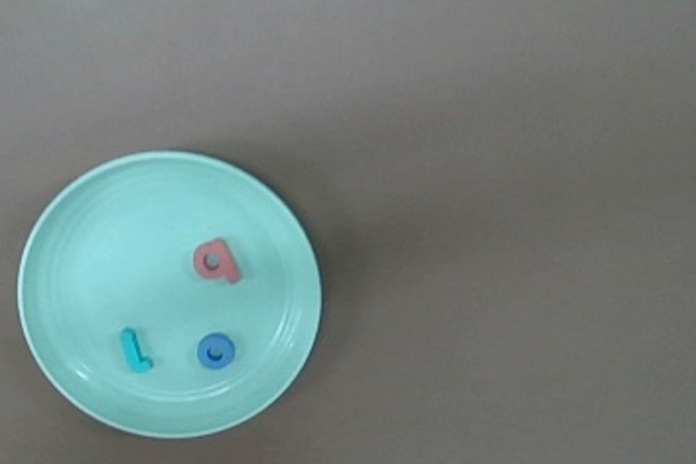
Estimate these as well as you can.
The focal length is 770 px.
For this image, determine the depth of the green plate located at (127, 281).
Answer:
20.4 in
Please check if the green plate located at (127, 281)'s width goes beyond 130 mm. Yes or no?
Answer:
Yes
